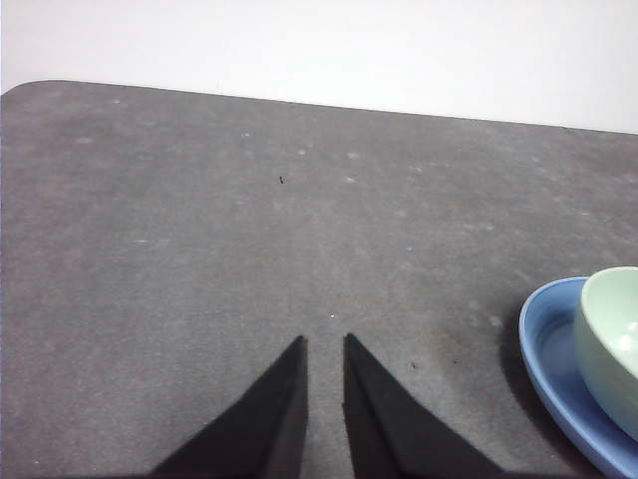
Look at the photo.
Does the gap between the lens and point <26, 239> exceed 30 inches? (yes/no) No.
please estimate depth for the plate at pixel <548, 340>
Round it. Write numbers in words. Twelve inches.
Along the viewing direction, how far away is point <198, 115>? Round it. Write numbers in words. Twenty-four inches.
